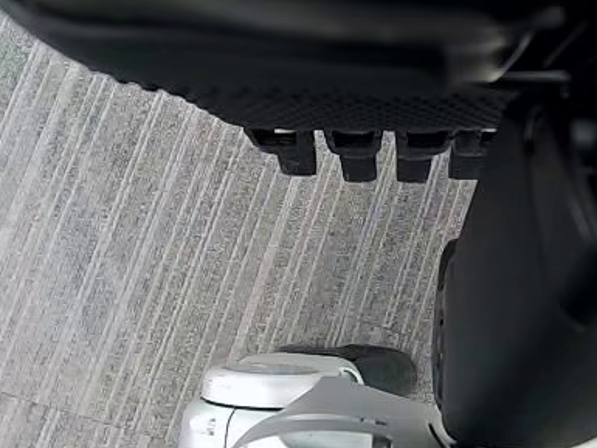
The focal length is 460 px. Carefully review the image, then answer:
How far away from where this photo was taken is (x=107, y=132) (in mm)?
665

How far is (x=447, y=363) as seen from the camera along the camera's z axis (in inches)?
3.09

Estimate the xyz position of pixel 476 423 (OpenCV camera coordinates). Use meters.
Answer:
(0.029, 0.033, 0.070)

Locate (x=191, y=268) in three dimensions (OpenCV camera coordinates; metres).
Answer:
(-0.135, 0.060, 0.635)

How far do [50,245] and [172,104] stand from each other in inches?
9.29

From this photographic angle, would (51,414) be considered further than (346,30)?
Yes

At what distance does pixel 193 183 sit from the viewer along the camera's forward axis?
0.65 metres

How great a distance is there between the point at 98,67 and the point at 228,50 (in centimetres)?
1.7

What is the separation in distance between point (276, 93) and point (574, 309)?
4.4 centimetres

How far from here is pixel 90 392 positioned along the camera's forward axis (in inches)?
24.44

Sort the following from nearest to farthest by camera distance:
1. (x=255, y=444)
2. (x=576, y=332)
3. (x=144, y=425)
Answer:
(x=576, y=332) → (x=255, y=444) → (x=144, y=425)

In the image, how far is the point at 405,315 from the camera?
0.61 m

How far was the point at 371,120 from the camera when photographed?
0.07 m

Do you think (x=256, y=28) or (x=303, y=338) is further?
(x=303, y=338)

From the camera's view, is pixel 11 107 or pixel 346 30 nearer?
pixel 346 30

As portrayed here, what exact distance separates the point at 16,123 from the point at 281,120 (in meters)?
0.70

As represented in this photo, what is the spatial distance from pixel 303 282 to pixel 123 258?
22.9 centimetres

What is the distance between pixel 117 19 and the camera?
5.1 centimetres

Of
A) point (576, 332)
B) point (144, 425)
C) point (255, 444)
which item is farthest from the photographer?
point (144, 425)

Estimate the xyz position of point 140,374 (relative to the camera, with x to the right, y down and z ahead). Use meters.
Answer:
(-0.195, 0.191, 0.620)

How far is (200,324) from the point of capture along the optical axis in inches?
24.59

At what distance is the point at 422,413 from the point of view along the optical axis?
103 mm

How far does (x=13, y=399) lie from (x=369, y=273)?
465mm
